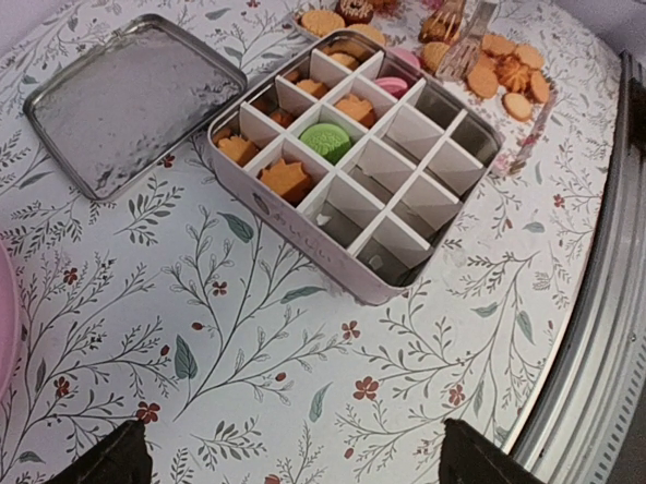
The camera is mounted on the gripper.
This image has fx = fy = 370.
> If the image were rotated 180 degrees, which side of the green cookie would the lid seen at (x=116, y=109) be on, right or left?
Right.
> If the lid is dragged toward the green cookie, which side of the lid trails, left or right?
Left.
